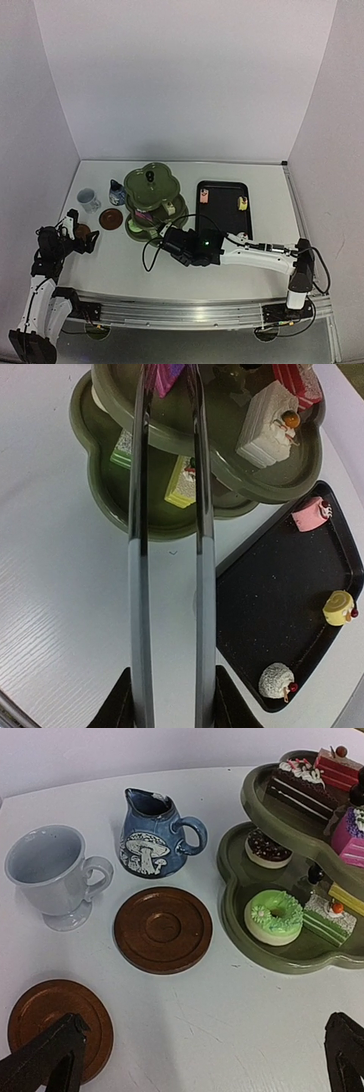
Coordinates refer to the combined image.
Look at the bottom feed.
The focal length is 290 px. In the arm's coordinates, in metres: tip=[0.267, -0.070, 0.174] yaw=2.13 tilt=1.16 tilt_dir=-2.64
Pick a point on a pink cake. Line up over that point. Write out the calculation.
Pink cake: pixel (360, 847)
Where the gripper would land: (184, 1068)
Error right in the image ≈ 0.135 m
Error up in the image ≈ 0.144 m
Image right, in the arm's axes = (cos(yaw), sin(yaw)) = (cos(2.13), sin(2.13)) = (-0.531, 0.848)
Image up, in the arm's axes = (-sin(yaw), cos(yaw)) = (-0.848, -0.531)
Move = error right · image right + error up · image up = 0.135 · (-0.531, 0.848) + 0.144 · (-0.848, -0.531) = (-0.194, 0.038) m
Goal = tip + move = (0.267, -0.070) + (-0.194, 0.038) = (0.073, -0.032) m
Distance to move = √((-0.194)² + 0.038²) = 0.198 m
Lined up to begin with (within 0.02 m)? 0.198 ≥ 0.02, so no
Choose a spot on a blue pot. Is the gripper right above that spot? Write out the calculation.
Blue pot: pixel (148, 839)
Where the gripper would land: (184, 1068)
Error right in the image ≈ -0.054 m
Error up in the image ≈ 0.236 m
Image right, in the arm's axes = (cos(yaw), sin(yaw)) = (cos(2.13), sin(2.13)) = (-0.531, 0.848)
Image up, in the arm's axes = (-sin(yaw), cos(yaw)) = (-0.848, -0.531)
Move = error right · image right + error up · image up = -0.054 · (-0.531, 0.848) + 0.236 · (-0.848, -0.531) = (-0.171, -0.171) m
Goal = tip + move = (0.267, -0.070) + (-0.171, -0.171) = (0.096, -0.241) m
Distance to move = √((-0.171)² + (-0.171)²) = 0.242 m
Lined up (within 0.02 m)? 0.242 ≥ 0.02, so no
